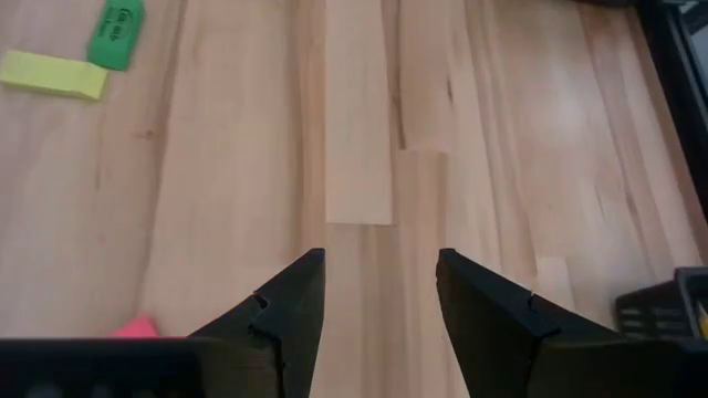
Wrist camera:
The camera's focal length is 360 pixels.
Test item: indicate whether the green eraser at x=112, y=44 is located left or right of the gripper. Left
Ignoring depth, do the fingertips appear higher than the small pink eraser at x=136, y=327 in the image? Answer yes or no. Yes
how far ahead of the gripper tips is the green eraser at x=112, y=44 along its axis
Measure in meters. 0.135 meters
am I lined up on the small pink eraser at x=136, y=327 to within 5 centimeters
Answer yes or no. No
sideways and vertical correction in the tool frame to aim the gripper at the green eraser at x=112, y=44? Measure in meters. Left: 0.153 meters / up: 0.069 meters
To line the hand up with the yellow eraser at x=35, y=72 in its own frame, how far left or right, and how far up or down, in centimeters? Left: 18.6 centimeters / up: 5.4 centimeters
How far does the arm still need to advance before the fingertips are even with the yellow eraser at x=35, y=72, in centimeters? 11.4 centimeters
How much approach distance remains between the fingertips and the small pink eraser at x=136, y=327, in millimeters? 42 millimeters
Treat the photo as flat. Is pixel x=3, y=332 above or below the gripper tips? Below
